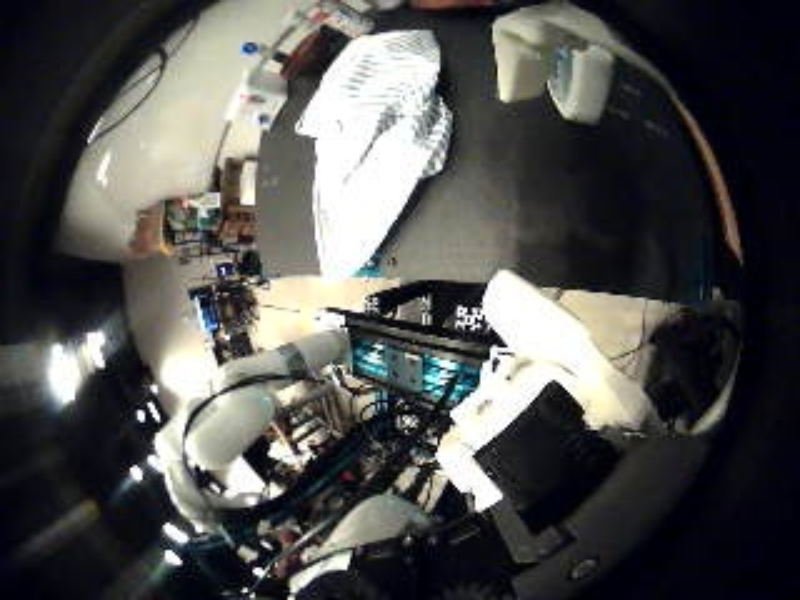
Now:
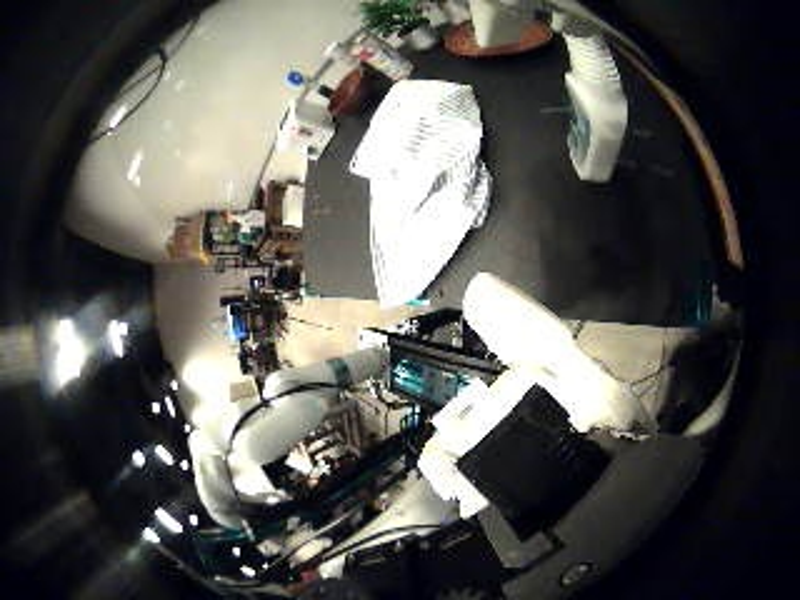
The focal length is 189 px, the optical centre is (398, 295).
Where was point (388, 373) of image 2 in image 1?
[350, 357]
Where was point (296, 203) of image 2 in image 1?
[251, 179]
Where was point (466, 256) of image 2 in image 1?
[422, 212]
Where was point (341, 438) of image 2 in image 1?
[323, 423]
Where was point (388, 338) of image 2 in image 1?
[345, 318]
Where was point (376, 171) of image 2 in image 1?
[321, 127]
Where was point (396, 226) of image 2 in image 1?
[340, 184]
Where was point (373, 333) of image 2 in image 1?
[332, 314]
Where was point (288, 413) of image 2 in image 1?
[228, 412]
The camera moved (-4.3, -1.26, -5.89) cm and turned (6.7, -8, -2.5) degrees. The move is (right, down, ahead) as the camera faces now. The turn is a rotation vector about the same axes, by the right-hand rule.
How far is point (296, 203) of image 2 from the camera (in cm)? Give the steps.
In image 1: (251, 179)
Lens distortion: too large to triangulate
Depth ~ 107.5 cm
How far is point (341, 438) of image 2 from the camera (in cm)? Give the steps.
In image 1: (323, 423)
Lens distortion: too large to triangulate
Depth ~ 249.4 cm
